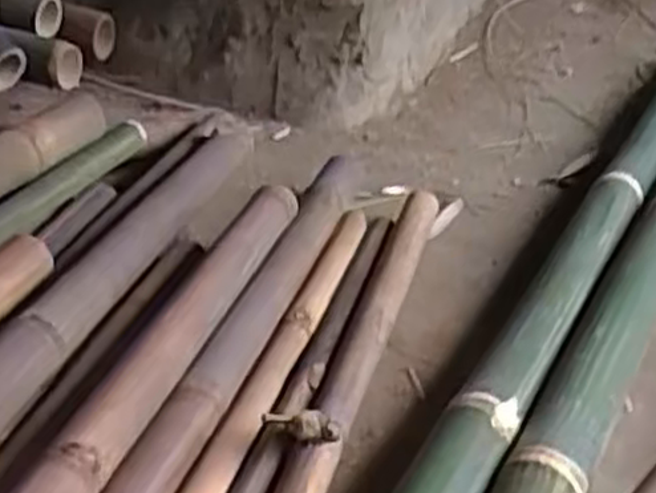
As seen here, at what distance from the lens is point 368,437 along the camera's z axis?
815 mm

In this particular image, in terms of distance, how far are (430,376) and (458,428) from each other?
0.501 ft

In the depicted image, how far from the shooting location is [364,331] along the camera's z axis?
90.5 centimetres

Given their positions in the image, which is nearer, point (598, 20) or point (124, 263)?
point (124, 263)

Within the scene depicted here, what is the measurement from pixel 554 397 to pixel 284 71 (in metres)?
0.672

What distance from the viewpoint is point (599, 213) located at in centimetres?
101.7

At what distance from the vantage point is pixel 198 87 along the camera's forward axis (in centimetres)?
141.7

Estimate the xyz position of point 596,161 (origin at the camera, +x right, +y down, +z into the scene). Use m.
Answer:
(0.339, -0.106, 1.223)

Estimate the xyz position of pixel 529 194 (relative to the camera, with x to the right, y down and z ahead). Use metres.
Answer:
(0.249, -0.063, 1.198)

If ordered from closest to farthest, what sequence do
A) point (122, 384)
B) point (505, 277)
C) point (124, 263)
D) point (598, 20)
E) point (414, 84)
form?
1. point (122, 384)
2. point (124, 263)
3. point (505, 277)
4. point (414, 84)
5. point (598, 20)

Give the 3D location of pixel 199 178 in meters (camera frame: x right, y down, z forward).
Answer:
(-0.136, -0.071, 1.029)

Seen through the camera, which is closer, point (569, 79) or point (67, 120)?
point (67, 120)

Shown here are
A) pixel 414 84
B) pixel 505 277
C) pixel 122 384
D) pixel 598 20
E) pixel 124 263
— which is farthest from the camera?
pixel 598 20

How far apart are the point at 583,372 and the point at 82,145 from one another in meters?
0.574

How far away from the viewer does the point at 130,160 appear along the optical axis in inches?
43.23

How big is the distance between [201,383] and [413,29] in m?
0.669

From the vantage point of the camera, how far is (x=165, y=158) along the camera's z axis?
1.081 meters

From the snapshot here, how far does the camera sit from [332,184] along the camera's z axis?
1.083m

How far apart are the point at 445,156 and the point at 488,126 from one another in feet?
0.304

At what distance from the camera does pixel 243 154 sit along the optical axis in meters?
1.086

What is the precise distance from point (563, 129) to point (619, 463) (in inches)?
24.70

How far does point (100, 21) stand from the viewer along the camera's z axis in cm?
138.6
